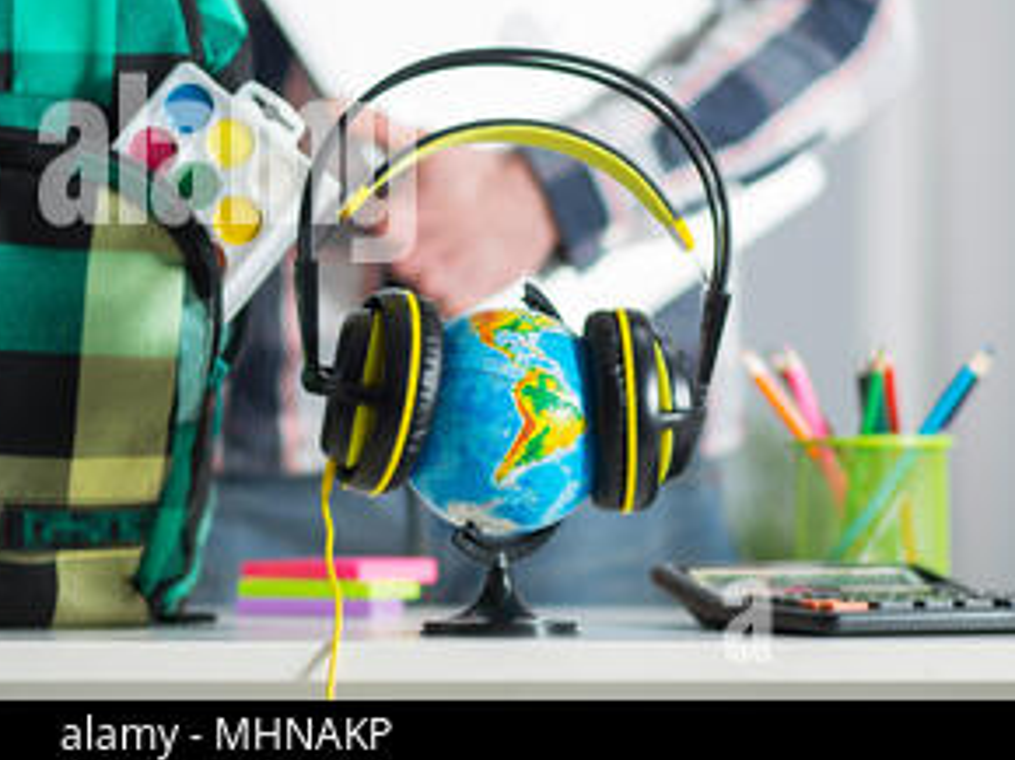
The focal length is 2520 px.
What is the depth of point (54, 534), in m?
1.268
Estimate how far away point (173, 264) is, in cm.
127.0
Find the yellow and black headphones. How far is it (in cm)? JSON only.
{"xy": [610, 337], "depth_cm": 111.4}
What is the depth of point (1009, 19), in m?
1.909
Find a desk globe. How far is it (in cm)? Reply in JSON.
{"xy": [505, 453], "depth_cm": 110.2}
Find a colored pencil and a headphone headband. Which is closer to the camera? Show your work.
Colored pencil: at (908, 460), depth ≈ 133.5 cm
Headphone headband: at (554, 68), depth ≈ 116.1 cm
Compare the depths: 116.1 < 133.5
Closer: headphone headband
